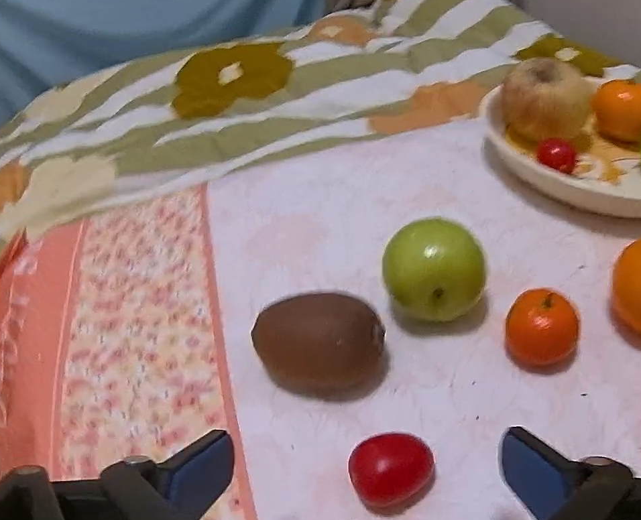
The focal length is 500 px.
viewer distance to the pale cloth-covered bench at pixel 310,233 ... 0.34 meters
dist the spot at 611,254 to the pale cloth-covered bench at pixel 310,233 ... 0.20 meters
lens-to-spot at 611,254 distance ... 0.28 meters
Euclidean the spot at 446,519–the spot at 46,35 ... 1.60 meters
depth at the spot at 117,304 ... 0.32 meters
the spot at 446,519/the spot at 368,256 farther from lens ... the spot at 368,256
